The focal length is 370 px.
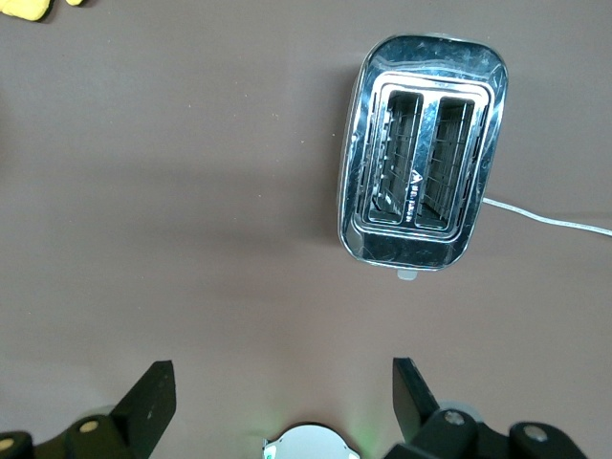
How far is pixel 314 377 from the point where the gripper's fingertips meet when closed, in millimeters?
561

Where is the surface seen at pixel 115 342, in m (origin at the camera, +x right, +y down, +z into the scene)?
(-0.362, 0.210, 0.689)

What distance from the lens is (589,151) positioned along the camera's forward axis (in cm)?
55.0

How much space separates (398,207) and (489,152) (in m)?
0.110

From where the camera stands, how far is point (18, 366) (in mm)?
717

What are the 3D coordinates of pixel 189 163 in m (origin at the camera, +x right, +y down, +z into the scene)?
(-0.188, -0.108, 0.588)

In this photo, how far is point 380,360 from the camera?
26.20 inches

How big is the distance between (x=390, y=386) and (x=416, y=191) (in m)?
0.432

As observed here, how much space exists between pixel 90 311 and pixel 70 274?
7.5cm

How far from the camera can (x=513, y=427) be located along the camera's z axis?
0.099m

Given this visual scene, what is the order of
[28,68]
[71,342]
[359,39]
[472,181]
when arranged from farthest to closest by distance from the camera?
[71,342] > [28,68] > [359,39] > [472,181]

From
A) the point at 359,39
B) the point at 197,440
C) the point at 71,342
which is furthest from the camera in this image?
the point at 197,440

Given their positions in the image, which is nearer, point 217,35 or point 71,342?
point 217,35

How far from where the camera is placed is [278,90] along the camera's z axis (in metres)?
0.553

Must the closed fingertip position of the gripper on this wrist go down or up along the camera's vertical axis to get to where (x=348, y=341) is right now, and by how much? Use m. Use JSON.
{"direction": "down", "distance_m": 0.138}

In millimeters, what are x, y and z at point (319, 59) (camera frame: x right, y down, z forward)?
(17, -251, 539)

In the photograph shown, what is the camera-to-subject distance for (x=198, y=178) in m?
0.593

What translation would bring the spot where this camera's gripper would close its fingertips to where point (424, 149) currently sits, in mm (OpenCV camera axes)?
(134, -146, 227)

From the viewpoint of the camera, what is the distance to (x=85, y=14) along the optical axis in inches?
21.35

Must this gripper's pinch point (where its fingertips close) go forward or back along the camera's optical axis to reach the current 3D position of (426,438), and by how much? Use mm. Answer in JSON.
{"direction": "back", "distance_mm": 67}

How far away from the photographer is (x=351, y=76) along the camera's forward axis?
542mm

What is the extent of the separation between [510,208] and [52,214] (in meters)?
0.757

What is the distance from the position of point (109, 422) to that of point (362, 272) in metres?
0.538

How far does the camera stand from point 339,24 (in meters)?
0.525

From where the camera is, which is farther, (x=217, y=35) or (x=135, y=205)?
(x=135, y=205)

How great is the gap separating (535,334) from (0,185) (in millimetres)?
947

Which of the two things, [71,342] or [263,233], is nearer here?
[263,233]
